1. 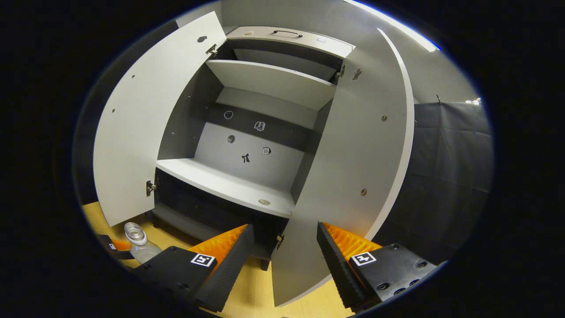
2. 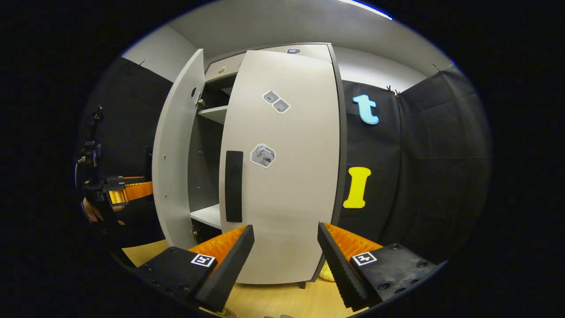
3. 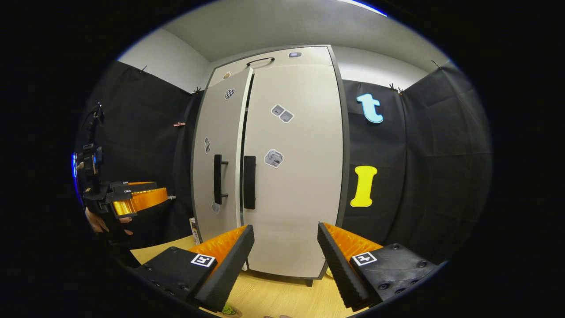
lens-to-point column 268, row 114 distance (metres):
0.333
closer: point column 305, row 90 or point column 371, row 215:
point column 305, row 90
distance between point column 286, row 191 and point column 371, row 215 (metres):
0.822
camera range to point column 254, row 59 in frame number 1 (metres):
0.495
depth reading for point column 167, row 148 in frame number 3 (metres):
0.852
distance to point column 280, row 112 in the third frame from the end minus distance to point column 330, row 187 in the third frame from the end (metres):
0.362
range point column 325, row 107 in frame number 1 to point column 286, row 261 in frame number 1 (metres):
0.584
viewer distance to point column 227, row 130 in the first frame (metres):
0.569
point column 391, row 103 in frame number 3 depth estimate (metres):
0.748
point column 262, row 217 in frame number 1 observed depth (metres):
0.622
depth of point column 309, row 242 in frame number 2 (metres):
0.282
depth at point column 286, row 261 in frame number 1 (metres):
0.257
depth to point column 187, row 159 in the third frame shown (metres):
0.985
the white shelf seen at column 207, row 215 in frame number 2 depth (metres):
0.431
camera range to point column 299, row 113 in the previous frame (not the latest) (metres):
0.292
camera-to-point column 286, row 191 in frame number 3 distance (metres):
0.320
